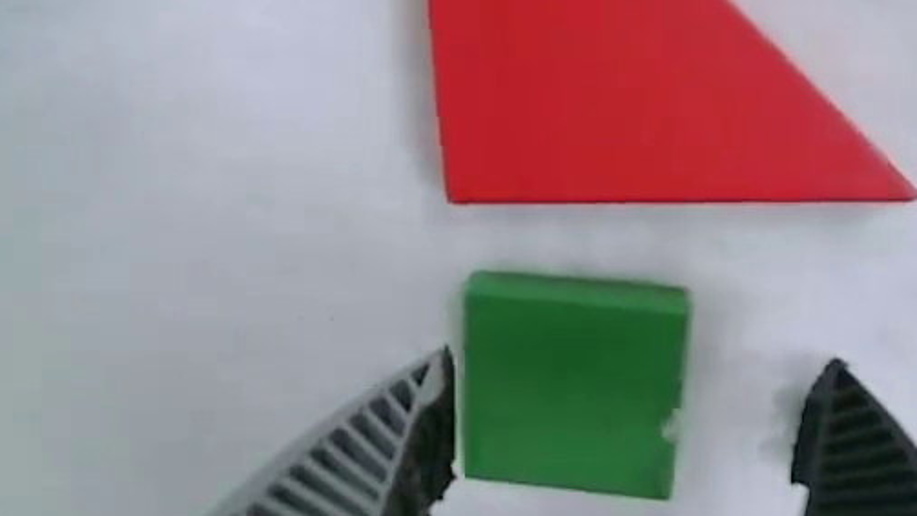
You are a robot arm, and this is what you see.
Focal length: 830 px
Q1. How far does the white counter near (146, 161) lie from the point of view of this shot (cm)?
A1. I'd estimate 13.4 centimetres.

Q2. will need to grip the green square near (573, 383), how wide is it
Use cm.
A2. Looks like 3.5 centimetres.

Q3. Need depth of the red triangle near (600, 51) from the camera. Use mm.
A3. Its depth is about 112 millimetres.

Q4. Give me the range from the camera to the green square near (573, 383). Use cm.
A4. Roughly 13.0 centimetres from the viewpoint.

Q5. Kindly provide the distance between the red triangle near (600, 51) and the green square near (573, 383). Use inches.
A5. approx 2.0 inches

